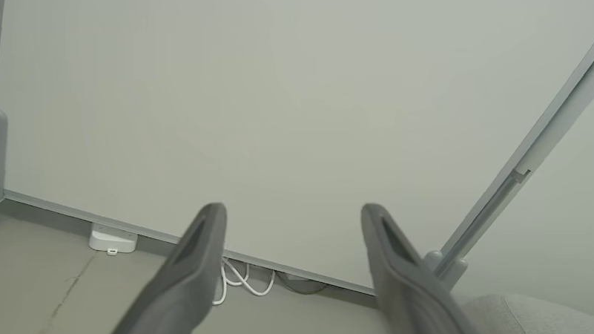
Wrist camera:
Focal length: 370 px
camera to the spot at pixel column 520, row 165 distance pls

78.3 centimetres

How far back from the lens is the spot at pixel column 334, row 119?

69.7 centimetres

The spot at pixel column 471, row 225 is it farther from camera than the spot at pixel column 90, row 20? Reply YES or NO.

YES

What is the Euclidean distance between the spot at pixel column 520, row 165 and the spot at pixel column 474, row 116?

18.2 centimetres

